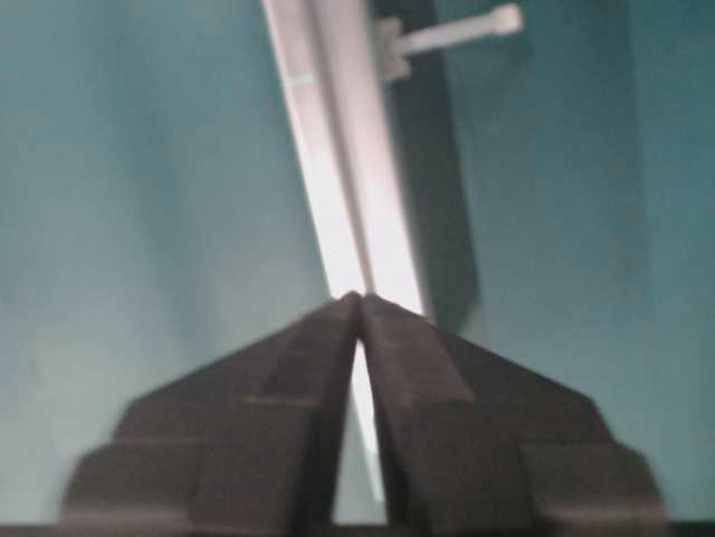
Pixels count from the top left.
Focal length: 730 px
- closest to lens, the rail located at <346, 168> or the spot at <22, 189>: the rail located at <346, 168>
- depth to the spot at <51, 482>: 34.8 centimetres
- the spot at <255, 192> depth estimate: 29.2 centimetres
- camera range to the spot at <267, 186>: 29.1 centimetres
- the spot at <611, 186> z distance from camera: 27.8 centimetres
- spatial distance the rail located at <346, 168> to the spot at <611, 186>: 11.1 centimetres
- estimated depth of the spot at <562, 226>: 28.5 centimetres
